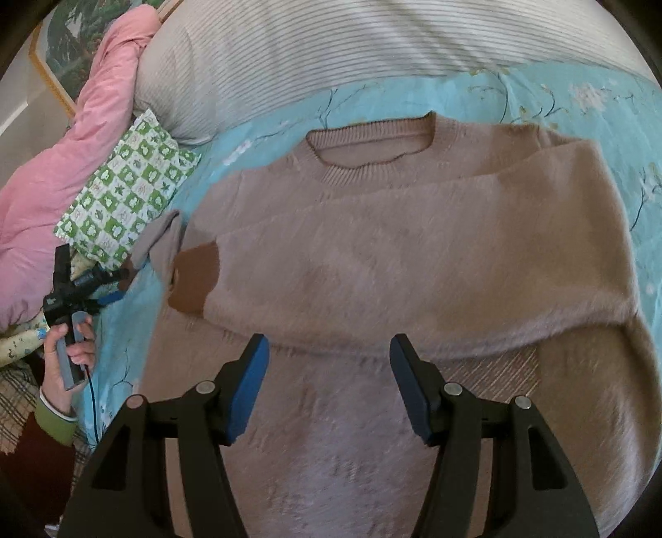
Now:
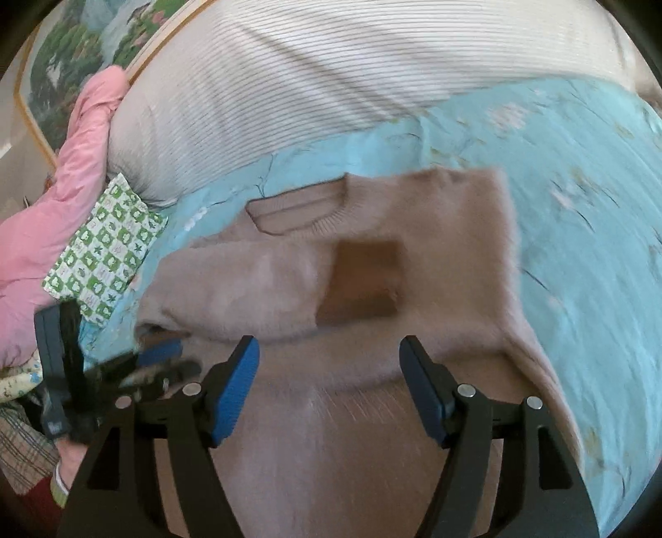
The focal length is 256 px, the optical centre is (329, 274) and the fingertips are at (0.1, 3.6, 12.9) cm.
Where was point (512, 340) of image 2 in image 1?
[631, 315]
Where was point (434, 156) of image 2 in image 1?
[523, 114]
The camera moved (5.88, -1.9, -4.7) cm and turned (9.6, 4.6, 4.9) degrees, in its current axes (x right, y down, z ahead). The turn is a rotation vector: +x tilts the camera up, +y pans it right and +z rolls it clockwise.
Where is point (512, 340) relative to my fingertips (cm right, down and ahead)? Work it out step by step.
Match in image 1: (631, 315)
Lens distortion: too large to triangulate
Depth by eye: about 11.5 cm
Right of the camera: about 10.4 cm
Down from the camera: about 3.8 cm
Offset = (right, down, depth) - fingertips = (10.4, 3.8, 11.5) - (0.1, 3.6, 12.9) = (10.3, 0.2, -1.4) cm
Between the fingers? no
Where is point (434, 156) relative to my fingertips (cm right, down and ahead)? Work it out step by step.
Match in image 1: (523, 114)
Lens distortion: too large to triangulate
Depth by eye: about 27.6 cm
Right of the camera: about 13.2 cm
Down from the camera: about -14.7 cm
Offset = (right, down, depth) - fingertips = (13.2, -14.7, 27.6) - (0.1, 3.6, 12.9) = (13.1, -18.3, 14.7) cm
Between the fingers? no
